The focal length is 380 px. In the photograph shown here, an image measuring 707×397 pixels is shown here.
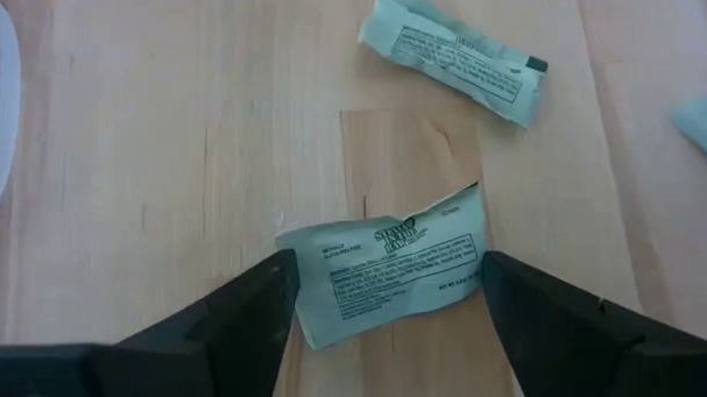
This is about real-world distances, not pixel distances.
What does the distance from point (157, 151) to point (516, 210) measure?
0.109 meters

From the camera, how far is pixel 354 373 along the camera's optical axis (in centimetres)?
10.5

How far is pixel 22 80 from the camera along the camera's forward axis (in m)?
0.111

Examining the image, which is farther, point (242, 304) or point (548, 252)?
point (548, 252)

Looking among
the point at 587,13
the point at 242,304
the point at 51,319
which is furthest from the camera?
the point at 587,13

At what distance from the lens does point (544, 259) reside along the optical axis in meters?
0.113

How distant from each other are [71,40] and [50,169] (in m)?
0.040

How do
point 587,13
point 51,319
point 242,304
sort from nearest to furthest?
point 242,304, point 51,319, point 587,13

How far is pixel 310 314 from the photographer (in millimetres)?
105

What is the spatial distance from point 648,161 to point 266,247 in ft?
0.405

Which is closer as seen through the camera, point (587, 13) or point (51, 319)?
point (51, 319)

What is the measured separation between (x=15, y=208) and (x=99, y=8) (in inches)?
2.54

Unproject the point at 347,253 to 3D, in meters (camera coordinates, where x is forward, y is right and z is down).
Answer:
(0.106, -0.002, 0.015)

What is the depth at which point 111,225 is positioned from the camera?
0.349ft

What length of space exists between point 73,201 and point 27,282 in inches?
0.96

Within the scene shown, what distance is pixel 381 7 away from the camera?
0.119 m

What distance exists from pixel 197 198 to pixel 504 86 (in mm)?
99

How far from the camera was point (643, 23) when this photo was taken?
0.127 metres

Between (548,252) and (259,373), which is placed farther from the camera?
(548,252)

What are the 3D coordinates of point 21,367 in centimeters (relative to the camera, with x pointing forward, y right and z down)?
(3.5, -3.1, 1.6)

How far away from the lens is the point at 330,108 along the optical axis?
0.380 ft

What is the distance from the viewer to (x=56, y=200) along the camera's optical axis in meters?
0.106

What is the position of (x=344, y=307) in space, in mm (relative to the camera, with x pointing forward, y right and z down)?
(105, -3, 31)
